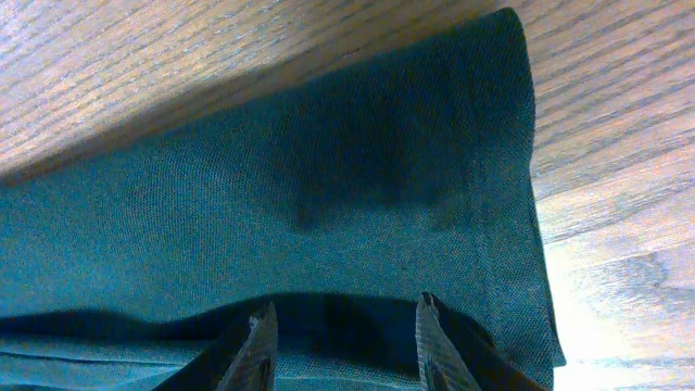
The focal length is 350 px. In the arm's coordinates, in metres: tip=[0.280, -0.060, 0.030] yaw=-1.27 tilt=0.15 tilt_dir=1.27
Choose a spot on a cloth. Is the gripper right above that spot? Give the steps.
Cloth: pixel (337, 197)
Going straight down, the gripper lands at: (357, 252)
Gap right in the picture ≈ -0.007 m
Gap up in the picture ≈ 0.022 m
Picture right, in the arm's axes = (cos(yaw), sin(yaw)) = (cos(-1.27), sin(-1.27)) = (0.296, -0.955)
Picture up, in the arm's axes = (-sin(yaw), cos(yaw)) = (0.955, 0.296)
Move = gap right × picture right + gap up × picture up = -0.007 × (0.296, -0.955) + 0.022 × (0.955, 0.296) = (0.019, 0.013) m
New position = tip + move = (0.280, -0.060) + (0.019, 0.013) = (0.299, -0.047) m
Distance to move = √(0.019² + 0.013²) = 0.023 m
Lined up (within 0.02 m)? 0.023 ≥ 0.02, so no
